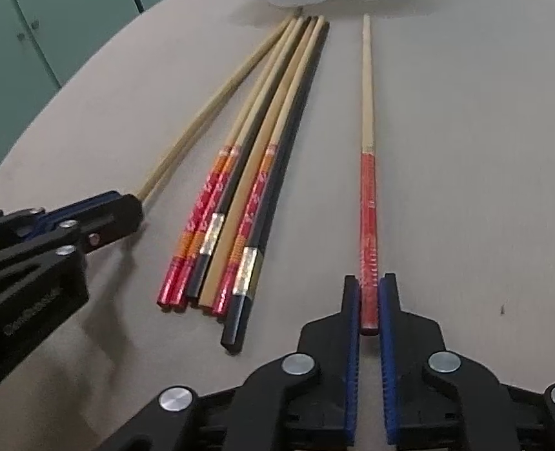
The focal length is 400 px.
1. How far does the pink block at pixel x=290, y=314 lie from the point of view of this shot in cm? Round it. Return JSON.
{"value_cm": null}
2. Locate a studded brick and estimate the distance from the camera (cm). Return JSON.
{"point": null, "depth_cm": null}
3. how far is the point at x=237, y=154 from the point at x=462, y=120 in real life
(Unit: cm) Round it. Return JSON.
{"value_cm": 11}
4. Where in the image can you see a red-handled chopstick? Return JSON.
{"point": [366, 159]}
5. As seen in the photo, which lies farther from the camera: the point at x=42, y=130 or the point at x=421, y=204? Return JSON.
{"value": "point at x=42, y=130"}
